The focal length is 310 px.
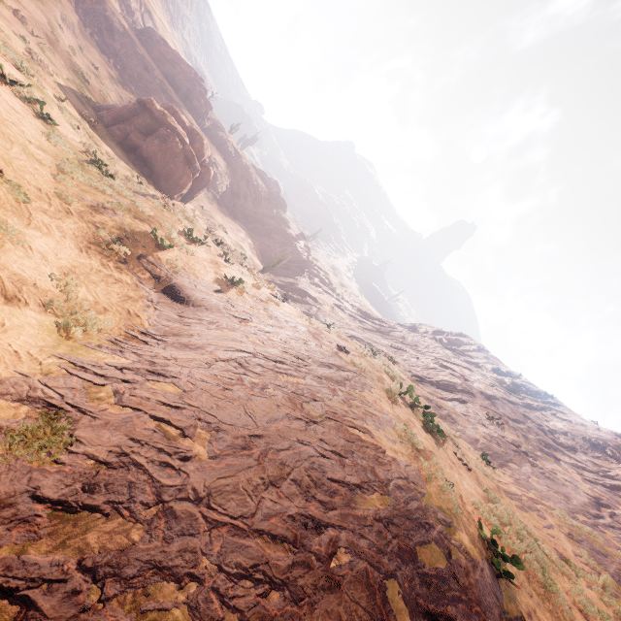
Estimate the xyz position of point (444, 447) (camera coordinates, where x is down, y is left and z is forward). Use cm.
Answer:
(403, -395, 912)

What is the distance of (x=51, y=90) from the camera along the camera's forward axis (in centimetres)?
1588

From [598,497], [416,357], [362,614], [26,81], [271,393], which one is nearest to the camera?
[362,614]

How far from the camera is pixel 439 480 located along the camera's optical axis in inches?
237

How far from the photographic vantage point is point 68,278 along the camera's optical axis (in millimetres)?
6488

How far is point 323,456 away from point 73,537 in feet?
10.8

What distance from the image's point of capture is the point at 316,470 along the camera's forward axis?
4.79 meters

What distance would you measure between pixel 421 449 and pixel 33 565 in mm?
6856

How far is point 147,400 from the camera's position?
4.50m

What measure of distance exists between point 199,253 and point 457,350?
4372 cm

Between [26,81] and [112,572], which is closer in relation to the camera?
[112,572]

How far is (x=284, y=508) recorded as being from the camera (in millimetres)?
3998

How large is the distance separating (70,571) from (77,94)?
1090 inches

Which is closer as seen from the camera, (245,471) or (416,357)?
(245,471)

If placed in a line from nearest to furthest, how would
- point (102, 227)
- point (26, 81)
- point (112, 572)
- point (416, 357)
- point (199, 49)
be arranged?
point (112, 572), point (102, 227), point (26, 81), point (416, 357), point (199, 49)

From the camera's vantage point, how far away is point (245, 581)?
3.16 m

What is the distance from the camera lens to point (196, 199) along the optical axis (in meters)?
39.7

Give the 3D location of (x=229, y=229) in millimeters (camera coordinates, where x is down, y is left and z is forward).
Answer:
(-11555, 11555, 44281)

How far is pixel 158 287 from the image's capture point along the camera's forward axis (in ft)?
29.5

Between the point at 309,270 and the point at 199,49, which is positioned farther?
the point at 199,49

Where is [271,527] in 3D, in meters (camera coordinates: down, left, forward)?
(2.60, 0.47, 3.72)

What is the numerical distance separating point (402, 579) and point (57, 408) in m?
4.84

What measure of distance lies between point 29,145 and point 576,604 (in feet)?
59.2
